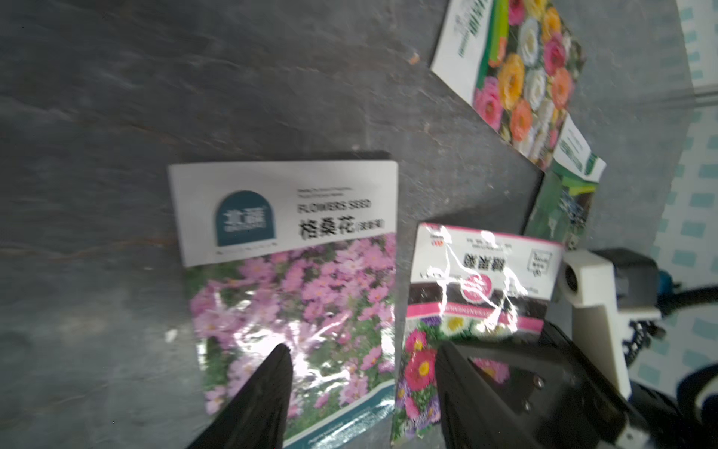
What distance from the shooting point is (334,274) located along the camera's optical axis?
0.147 metres

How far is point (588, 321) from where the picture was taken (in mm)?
183

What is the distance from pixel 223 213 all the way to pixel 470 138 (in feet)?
0.575

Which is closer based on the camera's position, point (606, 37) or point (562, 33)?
point (562, 33)

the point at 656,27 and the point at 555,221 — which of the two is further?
the point at 656,27

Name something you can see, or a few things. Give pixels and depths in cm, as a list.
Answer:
- rose packet (516, 70): 20.7 cm
- pink-banded packet (466, 303): 19.4 cm
- pink-flower packet (287, 272): 13.4 cm
- green packet (563, 202): 28.5 cm

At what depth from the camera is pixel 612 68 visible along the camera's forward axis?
0.299m

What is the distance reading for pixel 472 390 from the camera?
70 millimetres

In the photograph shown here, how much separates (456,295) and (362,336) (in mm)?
78

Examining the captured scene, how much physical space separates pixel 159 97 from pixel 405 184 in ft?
0.433

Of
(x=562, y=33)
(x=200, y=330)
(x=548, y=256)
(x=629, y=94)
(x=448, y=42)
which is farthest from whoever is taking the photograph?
(x=629, y=94)

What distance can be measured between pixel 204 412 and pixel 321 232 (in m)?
0.102

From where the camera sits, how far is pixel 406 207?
0.172 m

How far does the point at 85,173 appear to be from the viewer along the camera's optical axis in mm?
92

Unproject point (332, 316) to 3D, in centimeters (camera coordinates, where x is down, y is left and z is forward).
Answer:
(5.5, 1.7, 15.0)

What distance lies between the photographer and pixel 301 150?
0.130 meters

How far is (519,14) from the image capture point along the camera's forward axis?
0.198 m

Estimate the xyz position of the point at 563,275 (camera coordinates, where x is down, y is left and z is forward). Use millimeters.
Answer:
(41, -155, 192)
